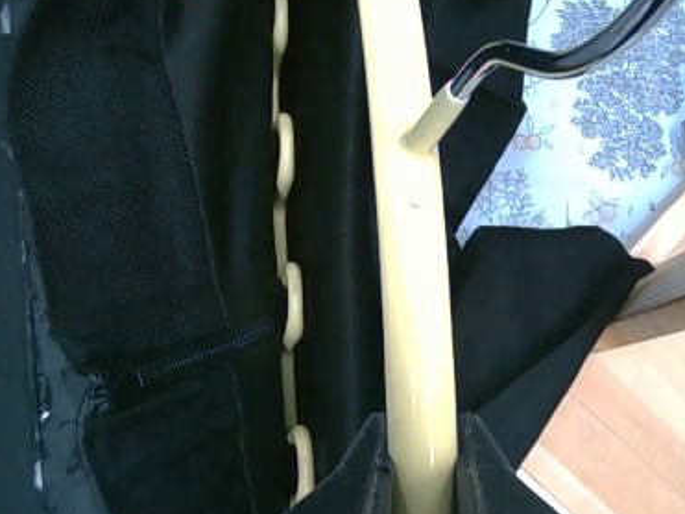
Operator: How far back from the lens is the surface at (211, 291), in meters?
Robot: The surface at (211, 291) lies at roughly 0.19 m from the camera.
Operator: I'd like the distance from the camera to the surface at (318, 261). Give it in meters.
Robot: The distance from the camera to the surface at (318, 261) is 0.19 m.
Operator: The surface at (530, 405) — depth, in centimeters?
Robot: The surface at (530, 405) is at a depth of 35 cm.
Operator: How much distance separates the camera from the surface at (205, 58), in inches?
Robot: The surface at (205, 58) has a depth from the camera of 8 in.
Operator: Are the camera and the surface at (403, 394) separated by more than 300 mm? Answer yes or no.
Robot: No.
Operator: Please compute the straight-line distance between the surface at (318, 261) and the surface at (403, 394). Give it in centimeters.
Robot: In the real scene, the surface at (318, 261) and the surface at (403, 394) are separated by 9 cm, point to point.
